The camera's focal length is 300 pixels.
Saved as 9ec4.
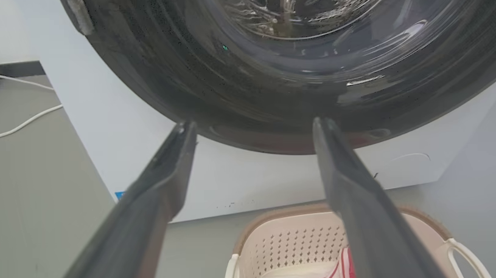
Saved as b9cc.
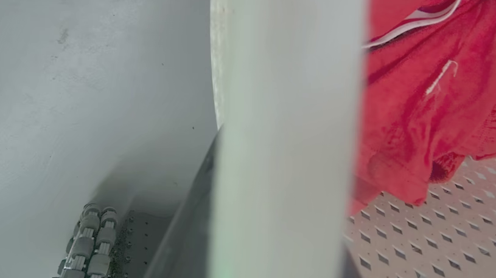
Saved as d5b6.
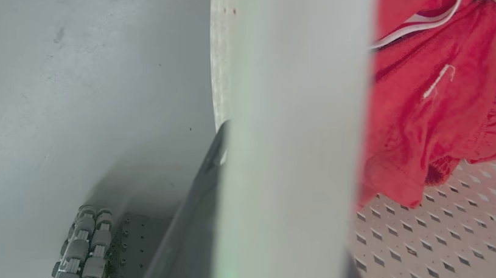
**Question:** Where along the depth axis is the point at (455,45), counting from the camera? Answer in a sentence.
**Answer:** It's roughly 19.1 centimetres from the lens.

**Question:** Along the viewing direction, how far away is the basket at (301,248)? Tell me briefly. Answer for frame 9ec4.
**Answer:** Somewhere near 49.9 centimetres.

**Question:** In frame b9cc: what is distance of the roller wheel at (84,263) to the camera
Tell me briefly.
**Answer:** Somewhere near 29.5 centimetres.

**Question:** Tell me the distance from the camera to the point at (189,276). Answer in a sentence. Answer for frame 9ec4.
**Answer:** The depth is 53.4 centimetres.

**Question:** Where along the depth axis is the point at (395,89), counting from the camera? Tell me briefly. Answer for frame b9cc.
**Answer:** About 20.2 centimetres.

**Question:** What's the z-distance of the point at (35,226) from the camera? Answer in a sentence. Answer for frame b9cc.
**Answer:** That's 42.6 centimetres.

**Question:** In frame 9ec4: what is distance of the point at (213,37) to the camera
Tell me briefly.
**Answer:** Roughly 29.3 centimetres from the viewpoint.

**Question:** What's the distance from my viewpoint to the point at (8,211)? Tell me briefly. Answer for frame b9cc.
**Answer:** Approximately 40.9 centimetres.

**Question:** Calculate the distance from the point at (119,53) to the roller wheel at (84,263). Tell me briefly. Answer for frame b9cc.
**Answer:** Roughly 23.1 centimetres in a straight line.

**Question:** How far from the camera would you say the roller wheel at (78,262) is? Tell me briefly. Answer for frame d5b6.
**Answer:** Depth: 29.3 centimetres.

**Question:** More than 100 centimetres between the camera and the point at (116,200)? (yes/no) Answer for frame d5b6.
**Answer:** No

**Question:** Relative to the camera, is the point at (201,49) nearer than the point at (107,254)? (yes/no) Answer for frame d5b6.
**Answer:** No

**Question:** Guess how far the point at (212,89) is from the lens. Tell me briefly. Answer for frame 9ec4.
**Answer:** 31.6 centimetres or so.

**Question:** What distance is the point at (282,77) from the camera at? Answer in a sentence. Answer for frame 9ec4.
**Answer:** It's roughly 33.9 centimetres from the lens.

